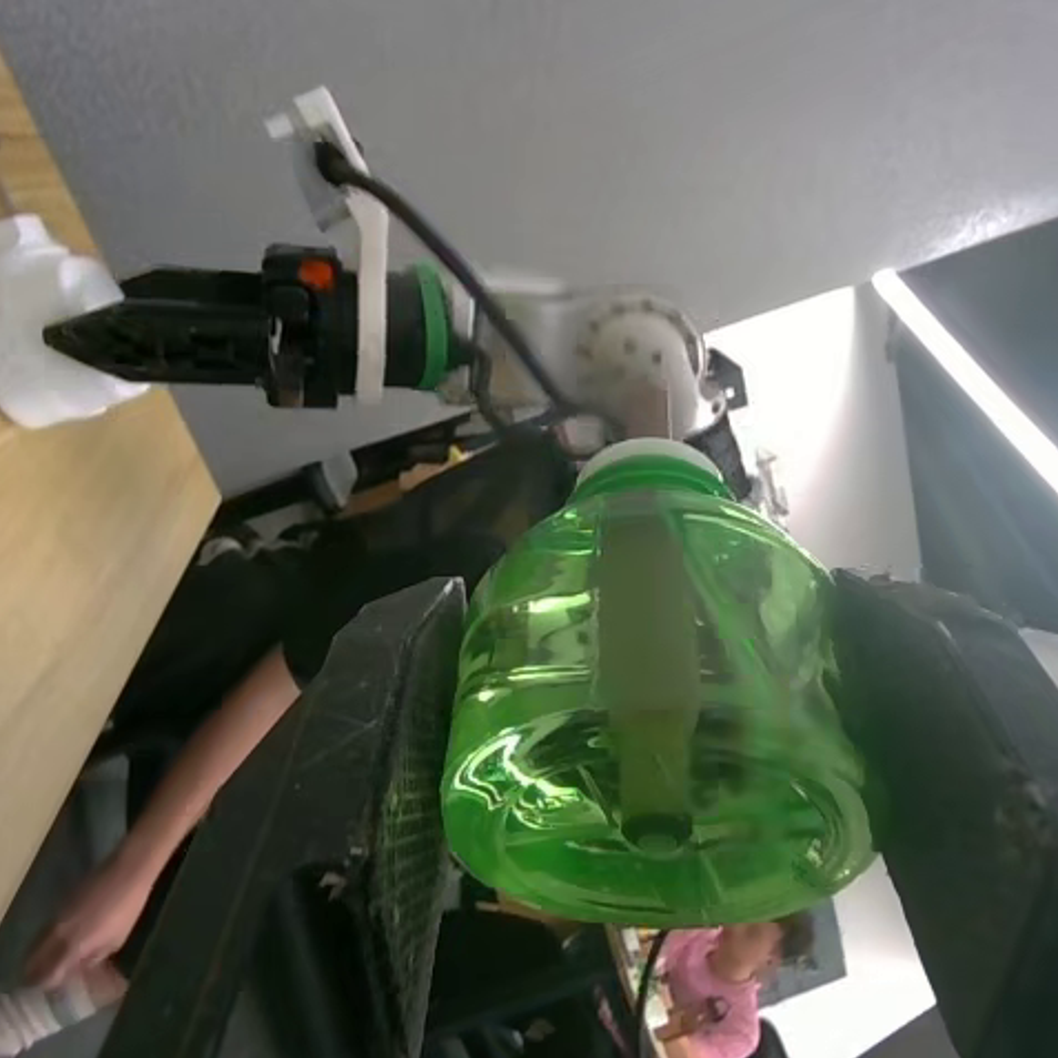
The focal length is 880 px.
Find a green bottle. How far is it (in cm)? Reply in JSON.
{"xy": [653, 770], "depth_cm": 7.8}
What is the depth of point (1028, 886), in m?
0.061
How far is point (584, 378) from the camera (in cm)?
37.1
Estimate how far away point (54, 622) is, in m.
0.297
